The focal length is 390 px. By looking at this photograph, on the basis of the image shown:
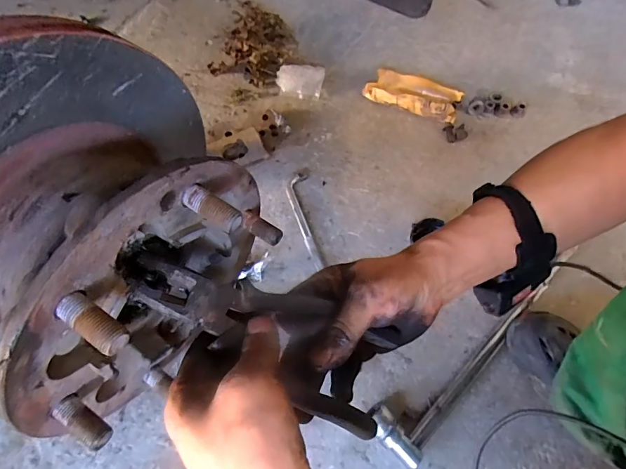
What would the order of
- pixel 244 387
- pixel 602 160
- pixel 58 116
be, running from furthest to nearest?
pixel 602 160 → pixel 58 116 → pixel 244 387

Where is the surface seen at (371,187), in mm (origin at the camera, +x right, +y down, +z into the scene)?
(106, -85, 709)

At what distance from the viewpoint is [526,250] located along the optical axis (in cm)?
32.0

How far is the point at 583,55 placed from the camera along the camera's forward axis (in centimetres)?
88.7

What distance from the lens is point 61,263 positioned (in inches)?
6.48

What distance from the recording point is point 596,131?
0.326 m

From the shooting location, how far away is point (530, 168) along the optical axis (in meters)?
0.334

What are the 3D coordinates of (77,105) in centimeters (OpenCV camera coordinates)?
(-13.8, -7.6, 23.0)

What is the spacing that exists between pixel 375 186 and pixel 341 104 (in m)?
0.204

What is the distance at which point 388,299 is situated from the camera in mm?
271

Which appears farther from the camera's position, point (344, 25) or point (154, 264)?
point (344, 25)

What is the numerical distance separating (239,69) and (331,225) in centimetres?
40.9

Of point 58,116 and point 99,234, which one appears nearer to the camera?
point 99,234

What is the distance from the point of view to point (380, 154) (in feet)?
2.424

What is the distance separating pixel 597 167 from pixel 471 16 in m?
0.764

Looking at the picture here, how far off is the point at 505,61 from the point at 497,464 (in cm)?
78.8

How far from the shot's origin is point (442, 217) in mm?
669

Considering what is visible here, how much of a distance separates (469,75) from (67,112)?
822 mm

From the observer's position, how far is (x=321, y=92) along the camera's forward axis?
0.806 m

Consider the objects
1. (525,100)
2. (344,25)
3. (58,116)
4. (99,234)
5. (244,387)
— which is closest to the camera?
(99,234)

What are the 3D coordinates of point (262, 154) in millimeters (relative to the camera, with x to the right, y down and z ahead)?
(-91, -143, 702)

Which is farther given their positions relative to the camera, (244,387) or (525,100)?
(525,100)

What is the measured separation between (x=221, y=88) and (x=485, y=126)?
0.538 meters
